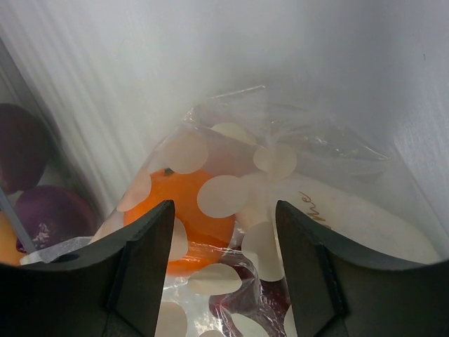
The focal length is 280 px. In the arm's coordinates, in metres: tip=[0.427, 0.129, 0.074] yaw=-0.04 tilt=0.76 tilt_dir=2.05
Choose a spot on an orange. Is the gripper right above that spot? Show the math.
Orange: at (209, 234)
Spot straight below the gripper: (226, 205)
Offset right in the picture ≈ -0.005 m
Offset up in the picture ≈ -0.014 m
Picture right, in the arm's axes = (cos(yaw), sin(yaw)) = (cos(-0.04), sin(-0.04)) = (0.999, -0.040)
Picture up, in the arm's axes = (-sin(yaw), cos(yaw)) = (0.040, 0.999)
Move = offset right × picture right + offset up × picture up = -0.005 × (0.999, -0.040) + (-0.014) × (0.040, 0.999) = (-0.006, -0.014) m
Target = tip + move = (0.427, 0.129) + (-0.006, -0.014) = (0.421, 0.115) m
Distance to move = √((-0.006)² + (-0.014)²) = 0.015 m
Lined up (within 0.02 m)? 0.015 < 0.02, so yes
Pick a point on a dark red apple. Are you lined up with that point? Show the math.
Dark red apple: at (25, 145)
Spot straight below the gripper: (226, 205)
Offset right in the picture ≈ -0.216 m
Offset up in the picture ≈ 0.020 m
Picture right, in the arm's axes = (cos(yaw), sin(yaw)) = (cos(-0.04), sin(-0.04)) = (0.999, -0.040)
Picture up, in the arm's axes = (-sin(yaw), cos(yaw)) = (0.040, 0.999)
Move = offset right × picture right + offset up × picture up = -0.216 × (0.999, -0.040) + 0.020 × (0.040, 0.999) = (-0.215, 0.029) m
Target = tip + move = (0.427, 0.129) + (-0.215, 0.029) = (0.212, 0.158) m
Distance to move = √((-0.215)² + 0.029²) = 0.217 m
Lined up (within 0.02 m)? 0.217 ≥ 0.02, so no
